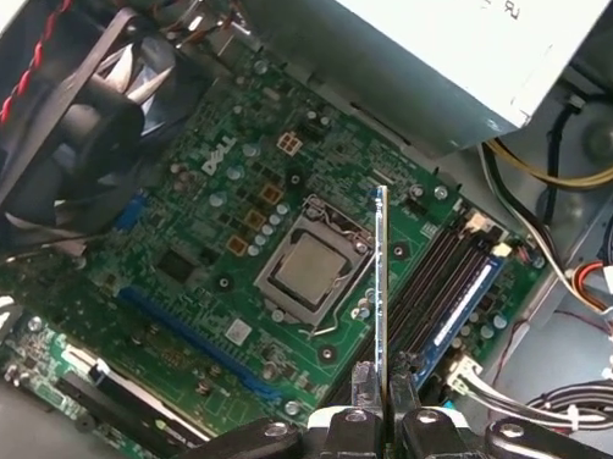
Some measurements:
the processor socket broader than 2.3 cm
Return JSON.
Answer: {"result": true}
